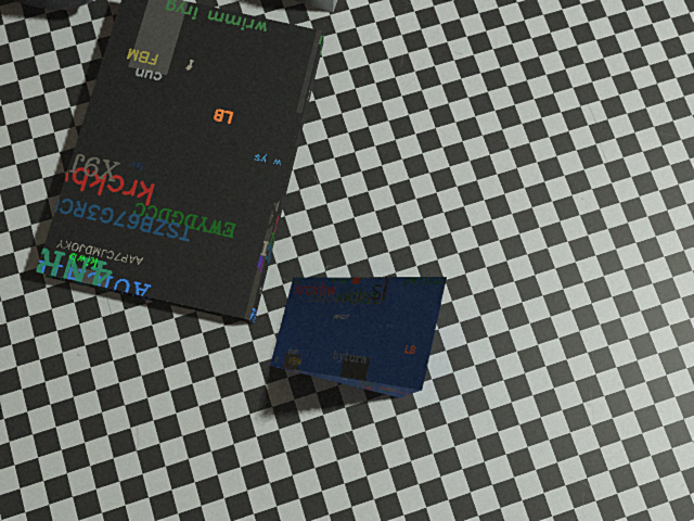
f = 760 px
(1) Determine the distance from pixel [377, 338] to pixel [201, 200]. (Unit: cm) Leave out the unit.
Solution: 13.3
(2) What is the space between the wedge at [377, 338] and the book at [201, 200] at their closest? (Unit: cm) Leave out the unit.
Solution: 1.4
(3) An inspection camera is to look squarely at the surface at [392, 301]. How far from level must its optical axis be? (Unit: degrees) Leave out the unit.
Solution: 37
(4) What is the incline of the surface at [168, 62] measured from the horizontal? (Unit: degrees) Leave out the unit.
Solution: 0
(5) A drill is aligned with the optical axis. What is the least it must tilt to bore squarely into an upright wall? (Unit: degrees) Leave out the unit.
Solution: 78
